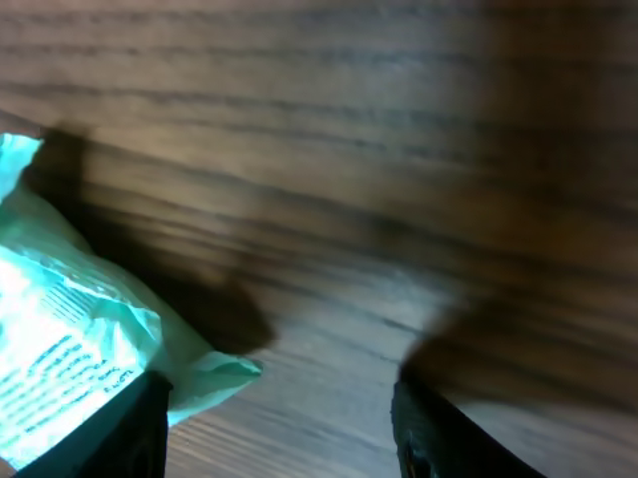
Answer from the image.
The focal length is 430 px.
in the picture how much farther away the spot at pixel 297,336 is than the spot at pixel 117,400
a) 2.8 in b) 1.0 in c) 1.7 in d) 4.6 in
b)
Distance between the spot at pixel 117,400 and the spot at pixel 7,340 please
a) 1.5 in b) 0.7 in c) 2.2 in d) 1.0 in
a)
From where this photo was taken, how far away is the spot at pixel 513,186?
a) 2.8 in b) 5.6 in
a)
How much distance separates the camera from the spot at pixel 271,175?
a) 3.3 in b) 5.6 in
a)
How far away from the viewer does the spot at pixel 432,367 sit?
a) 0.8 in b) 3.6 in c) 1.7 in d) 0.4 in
b)
